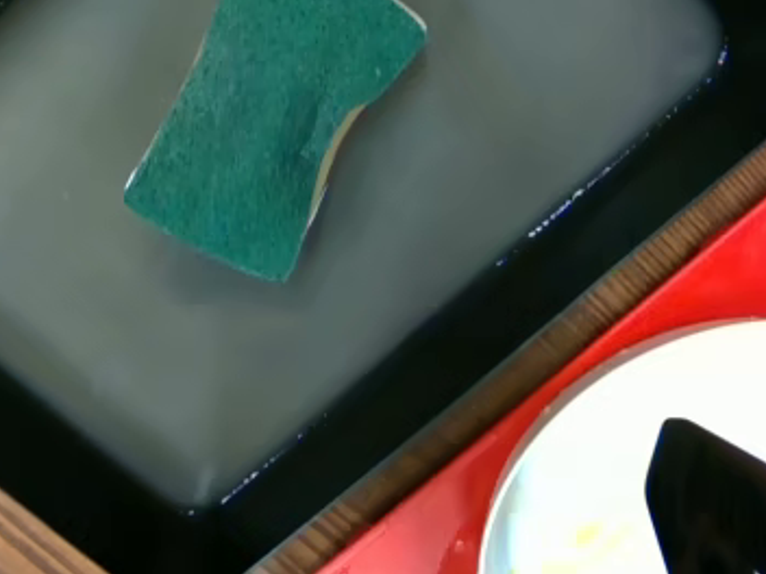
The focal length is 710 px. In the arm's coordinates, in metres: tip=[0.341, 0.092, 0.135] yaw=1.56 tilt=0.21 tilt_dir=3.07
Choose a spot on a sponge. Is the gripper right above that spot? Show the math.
Sponge: pixel (314, 38)
Where the gripper would land: (292, 232)
Offset right in the picture: about 0.005 m
Offset up in the picture: about 0.055 m
Picture right, in the arm's axes = (cos(yaw), sin(yaw)) = (cos(1.56), sin(1.56)) = (0.011, 1.000)
Picture up, in the arm's axes = (-sin(yaw), cos(yaw)) = (-1.000, 0.011)
Move = offset right * picture right + offset up * picture up = 0.005 * (0.011, 1.000) + 0.055 * (-1.000, 0.011) = (-0.055, 0.006) m
Target = tip + move = (0.341, 0.092) + (-0.055, 0.006) = (0.286, 0.098) m
Length of the move = sqrt((-0.055)^2 + 0.006^2) = 0.055 m
Lined up (within 0.02 m)? 0.055 >= 0.02, so no
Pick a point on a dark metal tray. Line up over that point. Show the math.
Dark metal tray: pixel (179, 548)
Where the gripper would land: (292, 232)
Offset right in the picture: about -0.039 m
Offset up in the picture: about -0.120 m
Picture right, in the arm's axes = (cos(yaw), sin(yaw)) = (cos(1.56), sin(1.56)) = (0.011, 1.000)
Picture up, in the arm's axes = (-sin(yaw), cos(yaw)) = (-1.000, 0.011)
Move = offset right * picture right + offset up * picture up = -0.039 * (0.011, 1.000) + (-0.120) * (-1.000, 0.011) = (0.120, -0.040) m
Target = tip + move = (0.341, 0.092) + (0.120, -0.040) = (0.461, 0.052) m
Length of the move = sqrt(0.120^2 + (-0.040)^2) = 0.126 m
Lined up before moving (within 0.02 m)? 0.126 >= 0.02, so no
